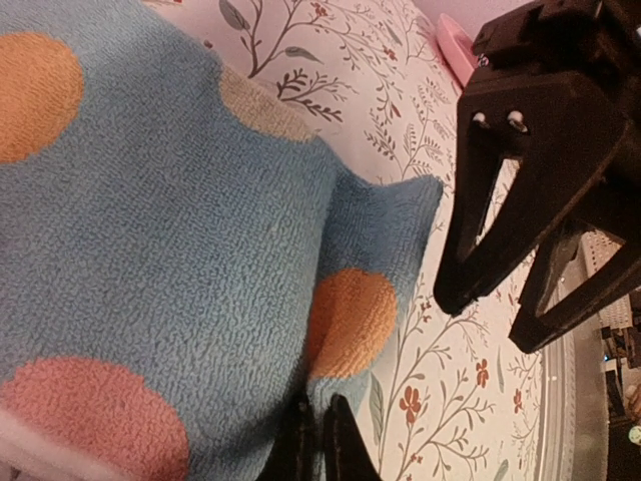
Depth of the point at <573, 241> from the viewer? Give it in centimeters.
About 12.1 cm
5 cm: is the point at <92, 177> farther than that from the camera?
Yes
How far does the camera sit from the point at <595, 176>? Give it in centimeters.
About 6.5 cm
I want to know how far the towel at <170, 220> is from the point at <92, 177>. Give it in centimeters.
About 2.3 cm
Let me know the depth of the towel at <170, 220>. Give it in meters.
About 0.081 m
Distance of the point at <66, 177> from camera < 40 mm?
No
